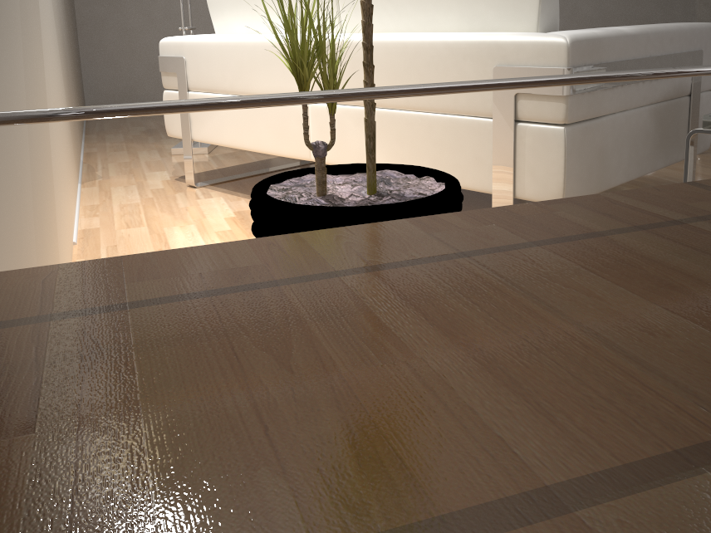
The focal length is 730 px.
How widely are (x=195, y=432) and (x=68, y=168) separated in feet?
7.05

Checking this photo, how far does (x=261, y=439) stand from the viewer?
1.07 ft

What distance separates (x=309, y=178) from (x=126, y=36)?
4747mm

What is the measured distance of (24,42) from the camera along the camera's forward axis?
49.0 inches

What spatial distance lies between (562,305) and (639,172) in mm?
1612

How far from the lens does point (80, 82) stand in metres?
4.68

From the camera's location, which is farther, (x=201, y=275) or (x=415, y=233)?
(x=415, y=233)

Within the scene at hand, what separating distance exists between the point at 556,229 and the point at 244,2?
220 centimetres

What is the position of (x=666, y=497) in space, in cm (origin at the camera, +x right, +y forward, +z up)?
(11, 28, -8)

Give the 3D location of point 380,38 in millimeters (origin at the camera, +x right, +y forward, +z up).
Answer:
(69, 1928, 621)

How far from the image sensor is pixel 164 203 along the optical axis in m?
2.58

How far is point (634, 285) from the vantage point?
478 mm

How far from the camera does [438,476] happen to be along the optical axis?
0.30 m

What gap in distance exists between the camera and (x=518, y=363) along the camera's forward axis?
1.26 feet

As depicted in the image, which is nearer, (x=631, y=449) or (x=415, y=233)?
(x=631, y=449)

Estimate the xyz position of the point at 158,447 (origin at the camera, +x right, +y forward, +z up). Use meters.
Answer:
(-0.08, 0.32, -0.08)

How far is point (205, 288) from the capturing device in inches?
19.6

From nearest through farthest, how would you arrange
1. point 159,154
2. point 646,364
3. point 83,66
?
point 646,364, point 159,154, point 83,66

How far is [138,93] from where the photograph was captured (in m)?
5.67

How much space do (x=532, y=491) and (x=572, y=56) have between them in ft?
4.74

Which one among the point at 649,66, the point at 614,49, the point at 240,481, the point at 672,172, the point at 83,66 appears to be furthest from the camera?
the point at 83,66

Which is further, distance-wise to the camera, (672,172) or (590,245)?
(672,172)

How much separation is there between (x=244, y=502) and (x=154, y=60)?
5828 mm
